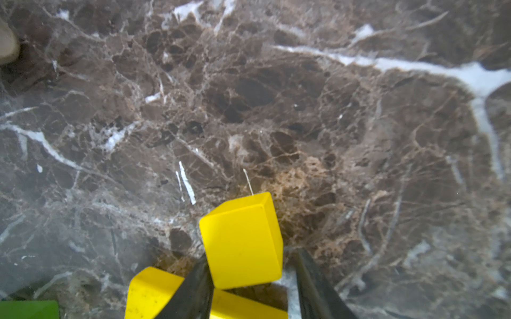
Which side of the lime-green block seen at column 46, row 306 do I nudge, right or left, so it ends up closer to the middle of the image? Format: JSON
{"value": "left"}
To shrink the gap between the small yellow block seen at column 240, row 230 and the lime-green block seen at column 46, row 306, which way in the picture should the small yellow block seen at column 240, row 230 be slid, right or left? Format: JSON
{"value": "left"}
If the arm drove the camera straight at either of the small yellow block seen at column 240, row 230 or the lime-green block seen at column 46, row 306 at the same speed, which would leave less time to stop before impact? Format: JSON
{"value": "the small yellow block"}
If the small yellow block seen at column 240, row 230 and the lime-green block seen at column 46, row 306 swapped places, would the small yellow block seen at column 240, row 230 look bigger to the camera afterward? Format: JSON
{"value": "no"}
